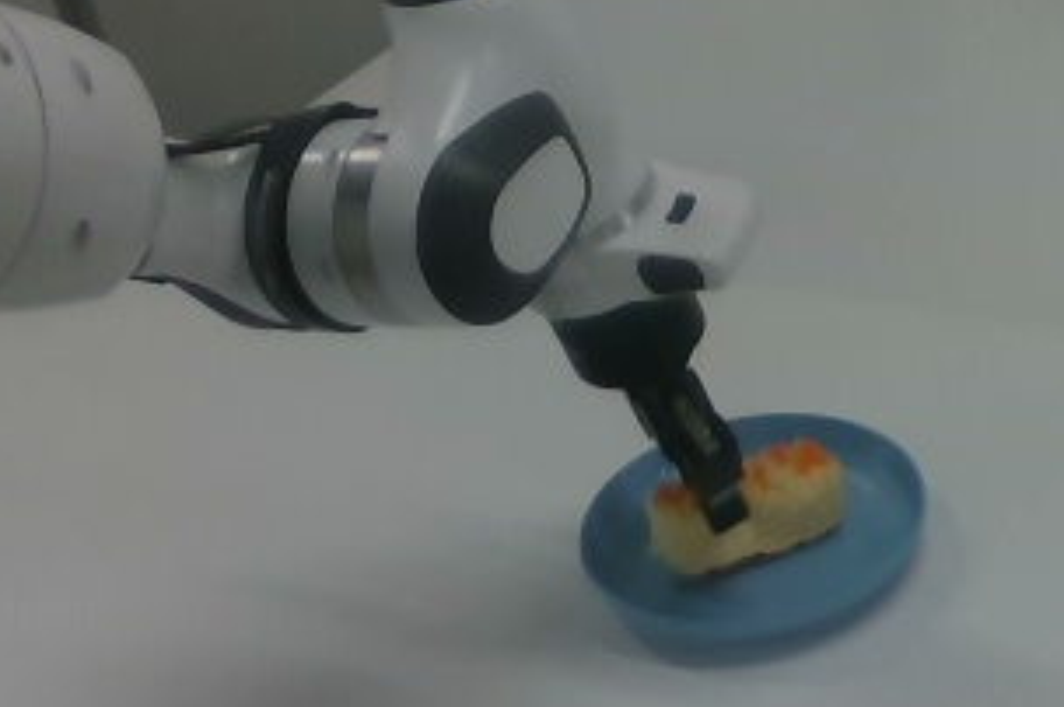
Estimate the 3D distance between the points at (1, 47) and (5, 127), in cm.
3.1
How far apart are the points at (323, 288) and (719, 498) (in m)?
0.29
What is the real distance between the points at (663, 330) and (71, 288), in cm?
37.1
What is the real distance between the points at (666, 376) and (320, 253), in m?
0.21
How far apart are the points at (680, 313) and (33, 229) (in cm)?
41.0
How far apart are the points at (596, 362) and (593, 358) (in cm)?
0.3
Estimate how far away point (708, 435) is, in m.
1.09
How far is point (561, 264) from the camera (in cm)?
102.7
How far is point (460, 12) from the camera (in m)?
0.94
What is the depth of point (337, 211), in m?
0.93
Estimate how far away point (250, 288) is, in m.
0.97
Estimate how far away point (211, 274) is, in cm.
95.9
